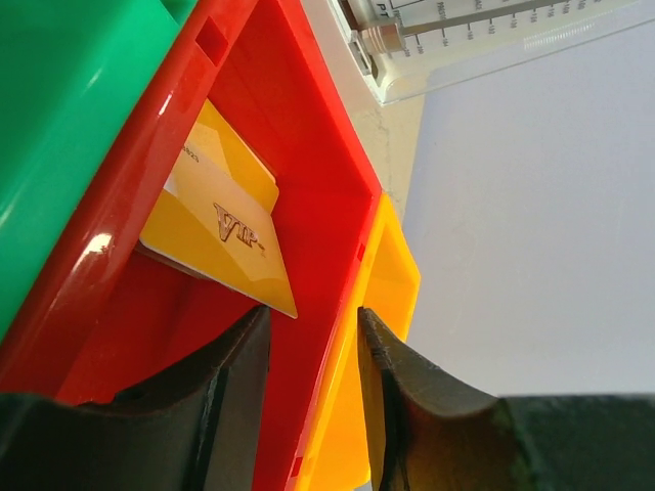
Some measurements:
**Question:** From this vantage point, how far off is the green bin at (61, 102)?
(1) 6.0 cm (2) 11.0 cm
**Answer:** (1) 6.0 cm

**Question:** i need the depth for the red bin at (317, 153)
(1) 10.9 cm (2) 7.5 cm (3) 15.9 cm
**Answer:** (3) 15.9 cm

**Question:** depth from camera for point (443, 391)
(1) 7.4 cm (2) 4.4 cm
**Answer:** (1) 7.4 cm

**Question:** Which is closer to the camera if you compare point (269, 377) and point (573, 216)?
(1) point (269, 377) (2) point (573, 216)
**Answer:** (1) point (269, 377)

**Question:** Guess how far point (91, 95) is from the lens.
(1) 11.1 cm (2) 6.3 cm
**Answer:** (2) 6.3 cm

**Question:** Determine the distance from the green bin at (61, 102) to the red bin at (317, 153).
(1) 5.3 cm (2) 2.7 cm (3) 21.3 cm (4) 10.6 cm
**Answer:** (4) 10.6 cm

